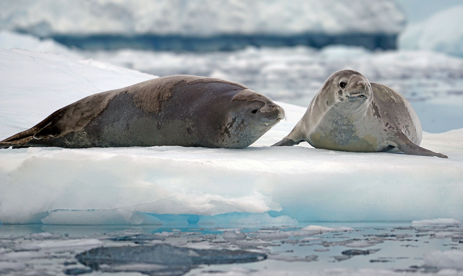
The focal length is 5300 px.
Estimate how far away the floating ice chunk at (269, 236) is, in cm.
3874.1
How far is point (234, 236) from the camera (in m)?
38.725
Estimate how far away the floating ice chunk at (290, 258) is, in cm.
3834.0
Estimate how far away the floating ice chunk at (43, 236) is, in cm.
3876.0
